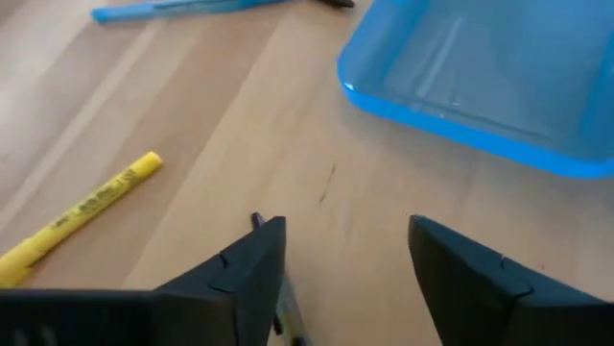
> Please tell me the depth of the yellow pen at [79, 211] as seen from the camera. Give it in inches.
Roughly 6.4 inches.
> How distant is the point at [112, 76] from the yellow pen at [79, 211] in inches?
It's about 3.8 inches.
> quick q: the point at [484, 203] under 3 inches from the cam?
no
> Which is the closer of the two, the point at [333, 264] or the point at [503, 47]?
The point at [333, 264] sits closer.
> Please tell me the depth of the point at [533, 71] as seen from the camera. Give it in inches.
About 6.9 inches.
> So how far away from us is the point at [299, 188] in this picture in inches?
6.3 inches, roughly.
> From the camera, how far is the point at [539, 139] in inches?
Somewhere near 6.1 inches.
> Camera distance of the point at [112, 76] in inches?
Estimated at 8.1 inches.
